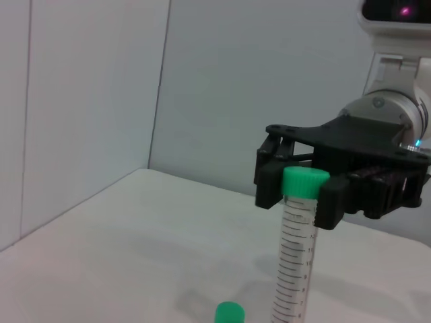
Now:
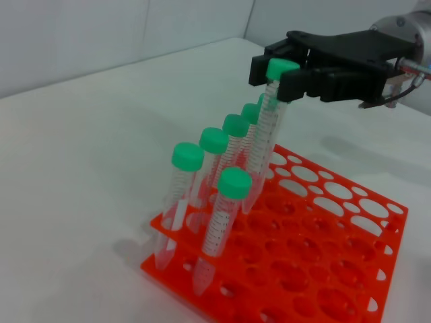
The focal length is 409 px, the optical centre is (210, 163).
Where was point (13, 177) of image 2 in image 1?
out of view
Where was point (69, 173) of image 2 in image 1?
out of view
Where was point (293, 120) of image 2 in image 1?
[231, 282]
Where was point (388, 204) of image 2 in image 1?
out of view
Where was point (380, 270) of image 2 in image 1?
out of view
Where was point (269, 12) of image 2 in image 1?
[171, 139]
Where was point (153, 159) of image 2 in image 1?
out of view
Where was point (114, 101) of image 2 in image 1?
out of view
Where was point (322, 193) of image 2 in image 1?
out of view
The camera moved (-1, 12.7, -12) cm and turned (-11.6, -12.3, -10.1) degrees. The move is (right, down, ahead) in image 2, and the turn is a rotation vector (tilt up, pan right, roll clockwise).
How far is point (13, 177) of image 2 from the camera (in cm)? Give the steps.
Match in image 1: out of view, so can't triangulate
Depth by eye ~ 38.4 cm
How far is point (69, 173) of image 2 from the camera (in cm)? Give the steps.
Match in image 1: out of view, so can't triangulate
Depth by eye ~ 40.9 cm
